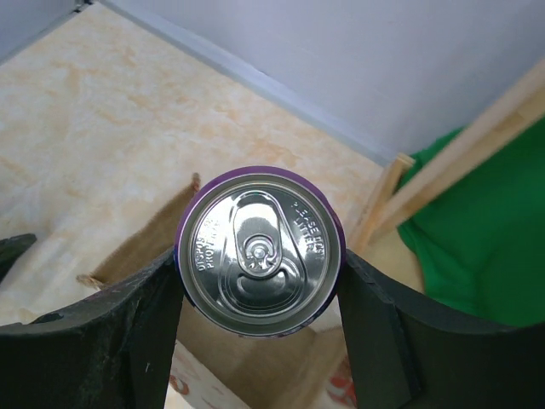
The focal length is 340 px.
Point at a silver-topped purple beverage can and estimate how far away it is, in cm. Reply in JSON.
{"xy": [260, 250], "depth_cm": 11.3}
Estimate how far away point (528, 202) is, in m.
0.31
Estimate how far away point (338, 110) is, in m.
0.56
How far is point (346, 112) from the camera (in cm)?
55.3
